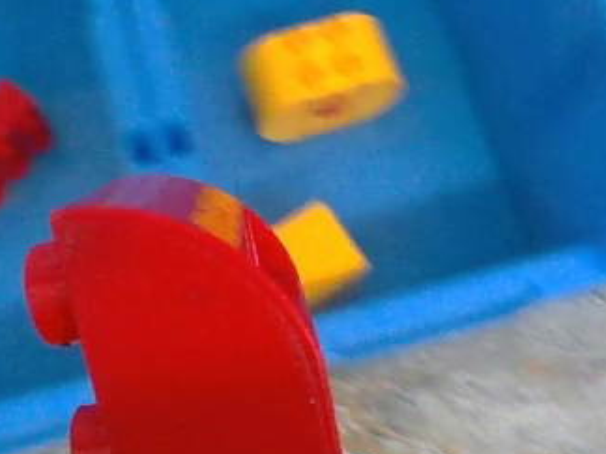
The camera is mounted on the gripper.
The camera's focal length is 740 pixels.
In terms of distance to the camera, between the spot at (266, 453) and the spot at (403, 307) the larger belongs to the spot at (403, 307).
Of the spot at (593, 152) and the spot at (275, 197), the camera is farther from the spot at (275, 197).
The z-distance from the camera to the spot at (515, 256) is 321 millimetres.
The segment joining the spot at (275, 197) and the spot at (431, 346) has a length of 91 millimetres.
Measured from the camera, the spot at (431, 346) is 310 millimetres away.
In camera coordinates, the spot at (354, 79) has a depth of 301 millimetres.
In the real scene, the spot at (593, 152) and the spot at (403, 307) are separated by 83 millimetres, point to point.
